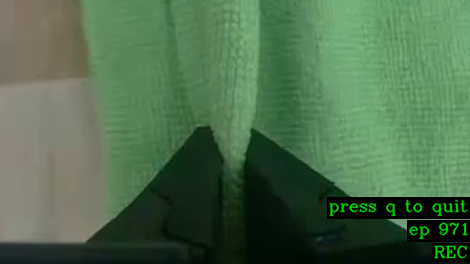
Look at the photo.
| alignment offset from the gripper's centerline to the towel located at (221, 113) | Left: 0.1 inches, then up: 0.5 inches. |
